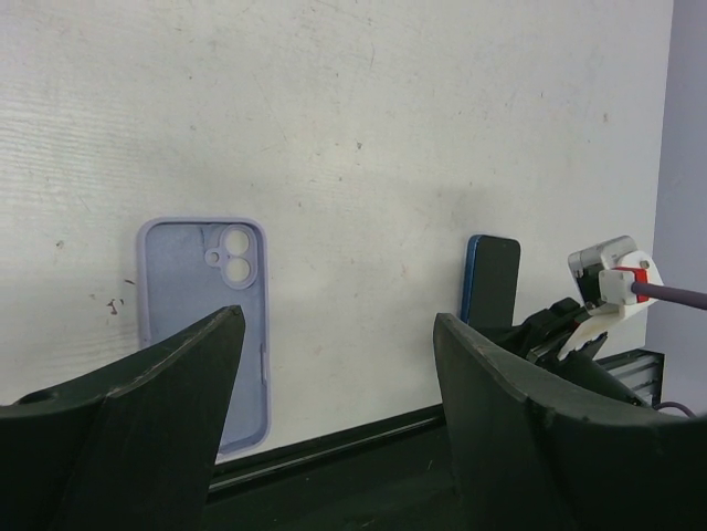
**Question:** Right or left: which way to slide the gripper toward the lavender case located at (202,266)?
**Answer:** I'd say left.

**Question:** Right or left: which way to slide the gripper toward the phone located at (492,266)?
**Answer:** I'd say right.

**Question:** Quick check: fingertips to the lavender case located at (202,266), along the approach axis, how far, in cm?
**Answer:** 8.8 cm along the approach axis.

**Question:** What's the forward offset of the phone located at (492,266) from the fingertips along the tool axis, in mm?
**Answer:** Something like 189 mm.

